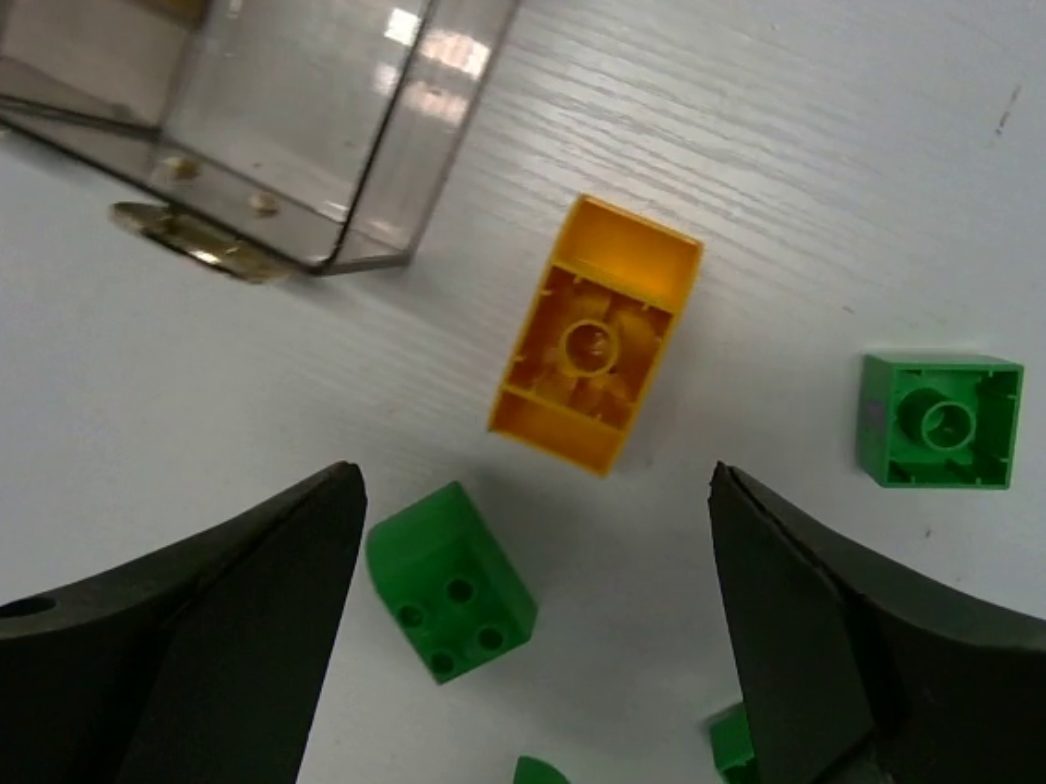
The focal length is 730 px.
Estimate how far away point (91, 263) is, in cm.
21.1
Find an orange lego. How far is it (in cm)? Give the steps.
Pixel: (621, 272)
Edges: (547, 451), (643, 218)
Apparent span = sqrt((643 - 547)**2 + (451 - 218)**2) = 252 px
Actual span ~ 6.0 cm
Distance = focal length * actual span / apparent span = 730 * 6.0 / 252 = 17.4 cm
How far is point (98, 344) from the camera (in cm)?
21.6
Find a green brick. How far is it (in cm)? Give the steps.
Pixel: (448, 585)
Edges: (401, 511), (494, 658)
Apparent span = sqrt((494 - 401)**2 + (658 - 511)**2) = 174 px
Actual span ~ 5.0 cm
Distance = focal length * actual span / apparent span = 730 * 5.0 / 174 = 21.0 cm
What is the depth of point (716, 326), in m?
0.200
